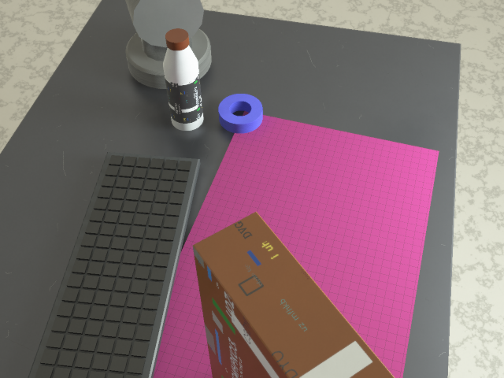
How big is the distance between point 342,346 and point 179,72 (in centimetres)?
52.5

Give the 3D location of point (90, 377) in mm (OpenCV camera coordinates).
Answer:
(-169, 198, 657)

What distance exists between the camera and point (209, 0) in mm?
2573

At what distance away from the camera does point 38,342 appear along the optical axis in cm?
70.4

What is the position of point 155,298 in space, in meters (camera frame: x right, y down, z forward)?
(-0.110, 0.125, 0.716)

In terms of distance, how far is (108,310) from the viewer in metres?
0.71

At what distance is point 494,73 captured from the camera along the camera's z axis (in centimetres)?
226.5

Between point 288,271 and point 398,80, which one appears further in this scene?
point 398,80

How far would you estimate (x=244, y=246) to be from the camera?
44.3cm

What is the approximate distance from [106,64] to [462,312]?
115.5 cm

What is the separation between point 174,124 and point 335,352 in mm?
579

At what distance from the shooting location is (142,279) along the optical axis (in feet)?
2.41

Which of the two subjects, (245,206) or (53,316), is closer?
(53,316)

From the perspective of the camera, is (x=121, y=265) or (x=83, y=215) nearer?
(x=121, y=265)

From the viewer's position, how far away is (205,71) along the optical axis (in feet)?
3.22

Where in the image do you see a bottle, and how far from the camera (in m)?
[183, 82], 0.840 m

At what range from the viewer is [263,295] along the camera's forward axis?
418mm

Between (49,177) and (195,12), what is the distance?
0.31 m
